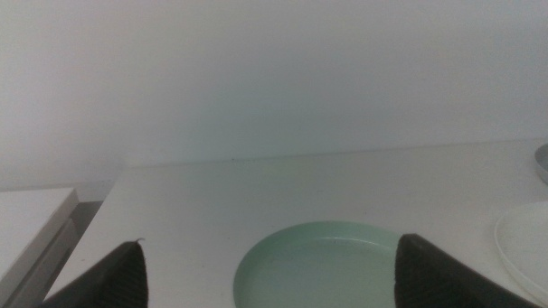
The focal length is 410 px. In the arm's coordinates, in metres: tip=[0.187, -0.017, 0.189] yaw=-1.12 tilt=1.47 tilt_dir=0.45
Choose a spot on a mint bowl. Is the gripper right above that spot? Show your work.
Mint bowl: pixel (332, 270)
Going straight down, the gripper lands: below the image
Error right in the image ≈ 0.063 m
Error up in the image ≈ 0.220 m
Image right, in the arm's axes = (cos(yaw), sin(yaw)) = (cos(-1.12), sin(-1.12)) = (0.436, -0.900)
Image up, in the arm's axes = (-sin(yaw), cos(yaw)) = (0.900, 0.436)
Move = error right * image right + error up * image up = 0.063 * (0.436, -0.900) + 0.220 * (0.900, 0.436) = (0.225, 0.039) m
Target = tip + move = (0.187, -0.017) + (0.225, 0.039) = (0.412, 0.022) m
Distance to move = sqrt(0.225^2 + 0.039^2) = 0.228 m
Lined up (within 0.02 m)? 0.228 >= 0.02, so no
